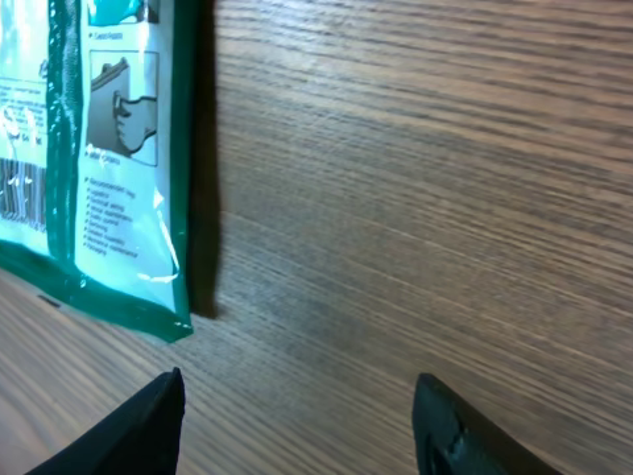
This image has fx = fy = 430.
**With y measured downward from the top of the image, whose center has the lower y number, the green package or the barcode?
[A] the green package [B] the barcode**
A

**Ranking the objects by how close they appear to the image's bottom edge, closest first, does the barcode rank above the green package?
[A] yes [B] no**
A

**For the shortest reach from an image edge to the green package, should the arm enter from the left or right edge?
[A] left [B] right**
A

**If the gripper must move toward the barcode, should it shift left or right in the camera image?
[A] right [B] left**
B

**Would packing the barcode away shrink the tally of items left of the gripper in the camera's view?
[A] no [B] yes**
B

